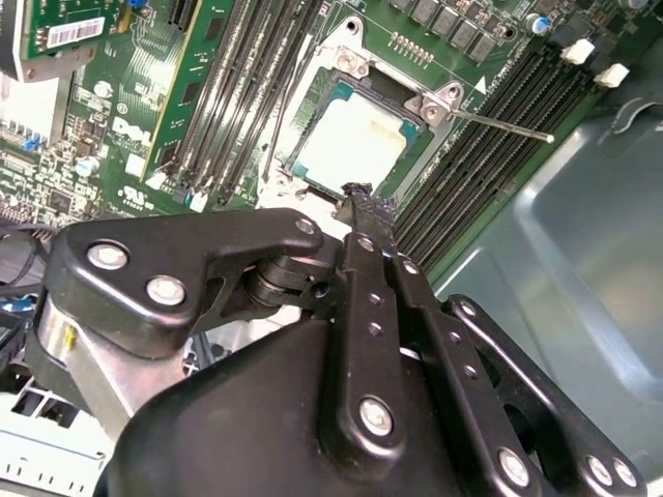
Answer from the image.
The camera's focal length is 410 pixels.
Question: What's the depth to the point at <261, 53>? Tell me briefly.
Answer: Approximately 18.5 centimeters.

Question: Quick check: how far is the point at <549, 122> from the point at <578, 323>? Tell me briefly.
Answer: I get 9.8 centimeters.

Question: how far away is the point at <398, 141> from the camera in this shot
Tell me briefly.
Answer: Roughly 20.1 centimeters from the viewpoint.

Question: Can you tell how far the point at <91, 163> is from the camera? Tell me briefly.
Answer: Roughly 21.8 centimeters.

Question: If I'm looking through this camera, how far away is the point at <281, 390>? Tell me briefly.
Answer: The camera is 6.6 centimeters from the point at <281, 390>.

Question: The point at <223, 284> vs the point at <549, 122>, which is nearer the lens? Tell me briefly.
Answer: The point at <223, 284> is the nearer one.

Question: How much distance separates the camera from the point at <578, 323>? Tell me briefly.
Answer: The depth is 15.6 centimeters.

